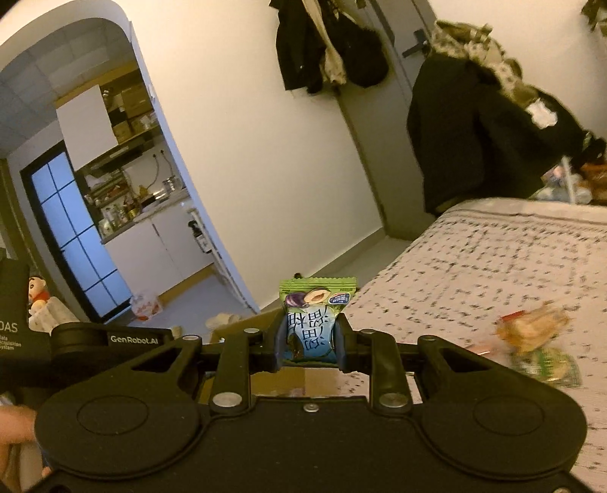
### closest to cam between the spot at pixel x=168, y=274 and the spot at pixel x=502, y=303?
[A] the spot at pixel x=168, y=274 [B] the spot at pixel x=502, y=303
B

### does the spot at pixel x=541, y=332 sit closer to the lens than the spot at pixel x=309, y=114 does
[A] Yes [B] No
A

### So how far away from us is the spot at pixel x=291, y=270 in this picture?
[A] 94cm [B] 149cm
B

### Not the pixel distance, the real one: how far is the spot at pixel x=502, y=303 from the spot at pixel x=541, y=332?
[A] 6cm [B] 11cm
B

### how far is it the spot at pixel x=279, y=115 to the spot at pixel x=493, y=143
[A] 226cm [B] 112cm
B

